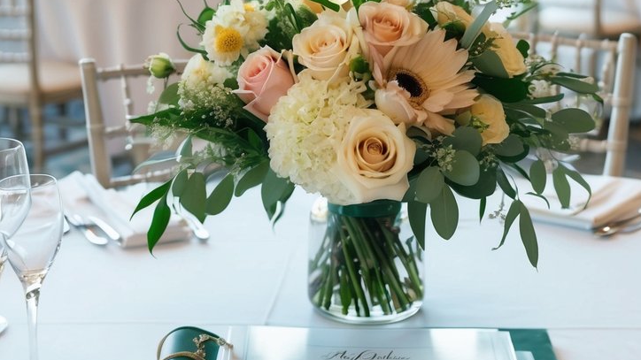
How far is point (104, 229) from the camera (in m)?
1.66
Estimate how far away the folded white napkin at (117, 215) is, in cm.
173.6
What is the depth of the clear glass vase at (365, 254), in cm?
131.9
